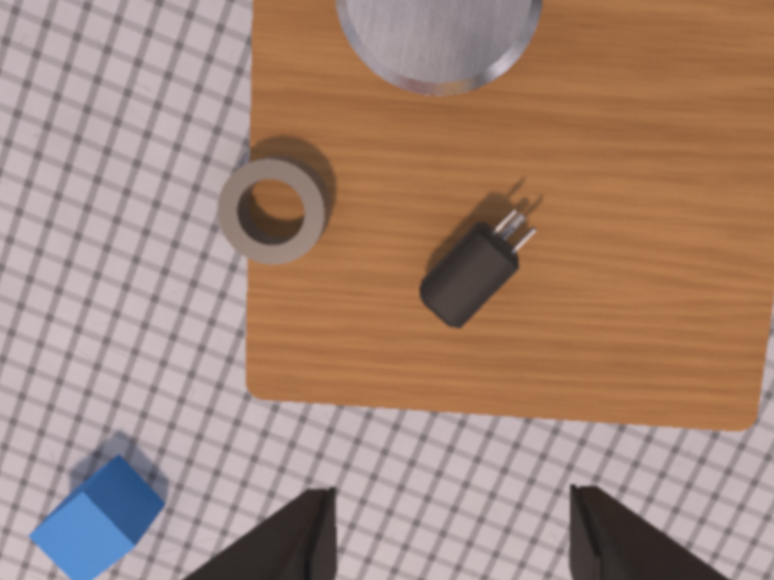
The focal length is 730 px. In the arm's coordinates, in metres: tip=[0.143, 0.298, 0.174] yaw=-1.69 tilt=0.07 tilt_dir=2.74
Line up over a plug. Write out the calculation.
Plug: at (472, 271)
Going straight down, the gripper lands at: (460, 262)
Offset right in the picture ≈ 0.006 m
Offset up in the picture ≈ -0.004 m
Picture right, in the arm's axes = (cos(yaw), sin(yaw)) = (cos(-1.69), sin(-1.69)) = (-0.119, -0.993)
Picture up, in the arm's axes = (-sin(yaw), cos(yaw)) = (0.993, -0.119)
Move = offset right · picture right + offset up · picture up = 0.006 · (-0.119, -0.993) + (-0.004) · (0.993, -0.119) = (-0.005, -0.005) m
Target = tip + move = (0.143, 0.298) + (-0.005, -0.005) = (0.138, 0.293) m
Length of the move = √((-0.005)² + (-0.005)²) = 0.007 m
Already lined up (within 0.02 m)? 0.007 < 0.02, so yes
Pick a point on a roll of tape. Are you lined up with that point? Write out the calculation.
Roll of tape: at (247, 227)
Going straight down, the gripper lands at: (460, 262)
Offset right in the picture ≈ -0.102 m
Offset up in the picture ≈ 0.013 m
Picture right, in the arm's axes = (cos(yaw), sin(yaw)) = (cos(-1.69), sin(-1.69)) = (-0.119, -0.993)
Picture up, in the arm's axes = (-sin(yaw), cos(yaw)) = (0.993, -0.119)
Move = offset right · picture right + offset up · picture up = -0.102 · (-0.119, -0.993) + 0.013 · (0.993, -0.119) = (0.025, 0.100) m
Target = tip + move = (0.143, 0.298) + (0.025, 0.100) = (0.168, 0.398) m
Length of the move = √(0.025² + 0.100²) = 0.103 m
Lined up (within 0.02 m)? 0.103 ≥ 0.02, so no
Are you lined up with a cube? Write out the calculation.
Cube: at (98, 521)
Going straight down, the gripper lands at: (460, 262)
Offset right in the picture ≈ -0.175 m
Offset up in the picture ≈ -0.127 m
Picture right, in the arm's axes = (cos(yaw), sin(yaw)) = (cos(-1.69), sin(-1.69)) = (-0.119, -0.993)
Picture up, in the arm's axes = (-sin(yaw), cos(yaw)) = (0.993, -0.119)
Move = offset right · picture right + offset up · picture up = -0.175 · (-0.119, -0.993) + (-0.127) · (0.993, -0.119) = (-0.105, 0.189) m
Target = tip + move = (0.143, 0.298) + (-0.105, 0.189) = (0.038, 0.487) m
Length of the move = √((-0.105)² + 0.189²) = 0.216 m
Lined up (within 0.02 m)? 0.216 ≥ 0.02, so no
